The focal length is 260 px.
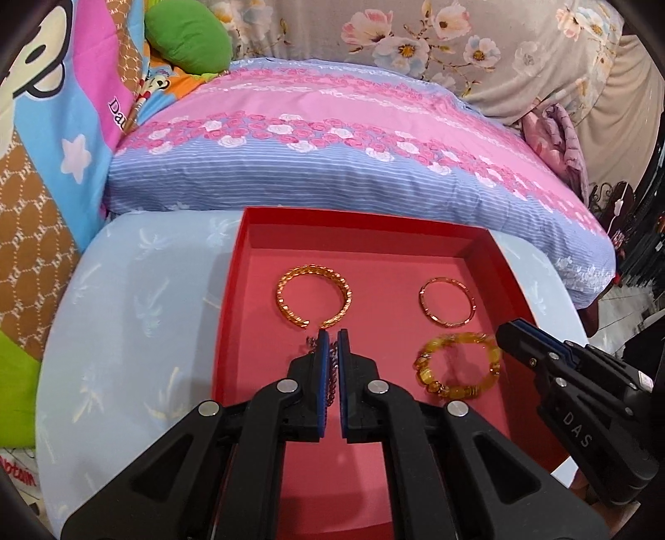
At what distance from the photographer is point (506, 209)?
32.9 centimetres

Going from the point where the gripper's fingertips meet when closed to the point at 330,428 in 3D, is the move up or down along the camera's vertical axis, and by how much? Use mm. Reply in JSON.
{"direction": "down", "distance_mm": 69}

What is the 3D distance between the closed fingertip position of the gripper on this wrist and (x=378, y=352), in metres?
0.071

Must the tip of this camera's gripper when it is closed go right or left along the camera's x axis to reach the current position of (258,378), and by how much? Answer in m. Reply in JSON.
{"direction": "left", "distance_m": 0.050}

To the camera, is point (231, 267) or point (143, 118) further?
point (143, 118)

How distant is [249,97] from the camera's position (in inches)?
15.81

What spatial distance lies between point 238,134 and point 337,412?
336 mm

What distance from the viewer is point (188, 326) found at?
0.566 feet

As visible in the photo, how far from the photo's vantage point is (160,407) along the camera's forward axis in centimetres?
13.0

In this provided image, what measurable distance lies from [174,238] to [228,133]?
16.8 cm

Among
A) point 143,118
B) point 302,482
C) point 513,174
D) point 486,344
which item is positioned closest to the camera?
point 302,482

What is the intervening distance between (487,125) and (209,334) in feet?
3.449

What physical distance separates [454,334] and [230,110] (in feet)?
1.478

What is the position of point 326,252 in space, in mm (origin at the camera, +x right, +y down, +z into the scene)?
(-5, -16, 235)

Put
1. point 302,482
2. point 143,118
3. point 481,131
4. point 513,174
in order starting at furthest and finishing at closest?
point 481,131, point 513,174, point 143,118, point 302,482

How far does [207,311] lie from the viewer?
183 millimetres

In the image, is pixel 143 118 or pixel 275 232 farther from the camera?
pixel 143 118

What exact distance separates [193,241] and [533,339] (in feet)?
0.944

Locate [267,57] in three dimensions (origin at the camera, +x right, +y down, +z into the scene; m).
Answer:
(-0.245, -0.806, 0.694)

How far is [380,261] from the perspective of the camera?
0.240 m

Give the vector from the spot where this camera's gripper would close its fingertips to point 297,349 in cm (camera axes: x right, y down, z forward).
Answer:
(-2.5, 2.3, 4.7)

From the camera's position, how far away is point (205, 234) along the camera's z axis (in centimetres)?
23.1

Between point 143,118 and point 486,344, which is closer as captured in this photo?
point 486,344

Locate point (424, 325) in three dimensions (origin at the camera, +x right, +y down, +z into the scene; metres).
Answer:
(0.079, 0.048, 0.205)

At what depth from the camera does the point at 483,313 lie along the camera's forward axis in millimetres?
221

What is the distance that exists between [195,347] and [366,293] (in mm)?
146

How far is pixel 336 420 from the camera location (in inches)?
5.88
